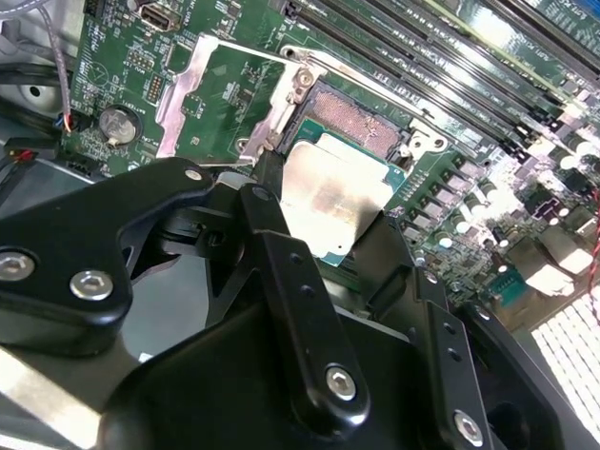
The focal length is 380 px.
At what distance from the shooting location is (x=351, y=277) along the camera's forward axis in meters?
0.268

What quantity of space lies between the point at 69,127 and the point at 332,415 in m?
0.205

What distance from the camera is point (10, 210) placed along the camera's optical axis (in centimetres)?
18.4

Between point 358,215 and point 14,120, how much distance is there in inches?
8.68

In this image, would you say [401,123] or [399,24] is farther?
[401,123]

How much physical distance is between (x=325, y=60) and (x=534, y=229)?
169mm

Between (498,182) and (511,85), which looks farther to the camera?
(498,182)

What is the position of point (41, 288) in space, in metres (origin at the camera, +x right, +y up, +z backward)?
(-0.040, -0.010, -0.057)

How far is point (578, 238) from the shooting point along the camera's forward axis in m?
0.220

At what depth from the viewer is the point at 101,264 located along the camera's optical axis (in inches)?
2.58

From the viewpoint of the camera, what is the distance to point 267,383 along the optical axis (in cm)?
6.3

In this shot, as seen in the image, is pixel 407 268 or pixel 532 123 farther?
pixel 532 123

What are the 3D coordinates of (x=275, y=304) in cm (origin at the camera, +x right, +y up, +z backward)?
(-0.5, -1.6, -7.4)

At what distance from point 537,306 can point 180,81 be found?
24.7 centimetres

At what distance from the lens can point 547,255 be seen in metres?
0.227

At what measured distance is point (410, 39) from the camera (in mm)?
178

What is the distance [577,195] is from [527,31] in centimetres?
9.6

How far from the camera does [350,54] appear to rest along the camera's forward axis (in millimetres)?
183

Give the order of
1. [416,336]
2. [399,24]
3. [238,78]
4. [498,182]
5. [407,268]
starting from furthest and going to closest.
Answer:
[498,182], [238,78], [399,24], [407,268], [416,336]

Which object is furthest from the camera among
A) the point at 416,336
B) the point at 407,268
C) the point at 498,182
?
the point at 498,182

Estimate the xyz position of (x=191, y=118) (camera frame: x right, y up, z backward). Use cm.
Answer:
(-6.0, 5.9, -20.8)

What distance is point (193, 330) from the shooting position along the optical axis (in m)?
0.189

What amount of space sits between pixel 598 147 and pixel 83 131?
0.951 ft
